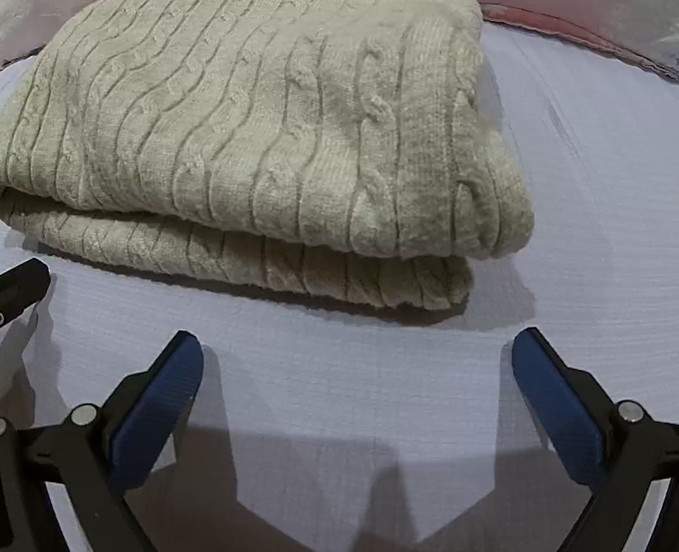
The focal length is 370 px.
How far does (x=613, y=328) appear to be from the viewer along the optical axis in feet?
0.425

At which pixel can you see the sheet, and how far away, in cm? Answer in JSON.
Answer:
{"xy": [663, 213], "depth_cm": 15.5}

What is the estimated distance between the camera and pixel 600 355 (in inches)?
4.93

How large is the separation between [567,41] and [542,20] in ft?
0.100

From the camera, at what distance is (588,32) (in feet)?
0.726

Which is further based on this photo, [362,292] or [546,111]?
[546,111]

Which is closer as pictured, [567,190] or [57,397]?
[57,397]

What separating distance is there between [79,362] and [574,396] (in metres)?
0.174

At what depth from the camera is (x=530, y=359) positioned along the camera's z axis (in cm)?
10.7

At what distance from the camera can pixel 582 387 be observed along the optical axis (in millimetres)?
79

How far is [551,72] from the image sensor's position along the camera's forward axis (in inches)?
8.43

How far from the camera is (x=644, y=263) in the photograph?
0.142 metres

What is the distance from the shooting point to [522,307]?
0.444ft

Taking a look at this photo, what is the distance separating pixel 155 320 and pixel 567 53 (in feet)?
1.115

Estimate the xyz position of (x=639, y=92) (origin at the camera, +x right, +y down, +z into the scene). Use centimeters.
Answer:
(25.1, -14.6, 21.2)

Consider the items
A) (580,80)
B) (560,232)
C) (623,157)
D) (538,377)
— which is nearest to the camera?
(538,377)

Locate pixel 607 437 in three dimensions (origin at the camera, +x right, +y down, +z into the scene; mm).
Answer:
(57, 37, 61)

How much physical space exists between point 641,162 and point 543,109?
75 mm
